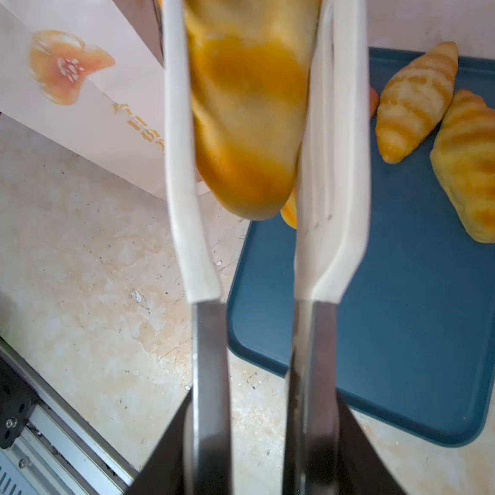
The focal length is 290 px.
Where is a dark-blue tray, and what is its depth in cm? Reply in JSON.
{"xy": [424, 306], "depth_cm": 29.5}
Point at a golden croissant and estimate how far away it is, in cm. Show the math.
Location: (415, 98)
Endpoints: (392, 77), (440, 120)
Size in the image = √((440 - 392)² + (120 - 77)²) = 64 px
True size ≈ 6.5 cm
Distance from the camera = focal length × true size / size in the image = 290 × 6.5 / 64 = 29.5 cm
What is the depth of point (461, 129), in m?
0.280
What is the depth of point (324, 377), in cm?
6.5
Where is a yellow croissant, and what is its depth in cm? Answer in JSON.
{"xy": [478, 153], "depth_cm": 26.9}
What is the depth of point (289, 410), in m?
0.067
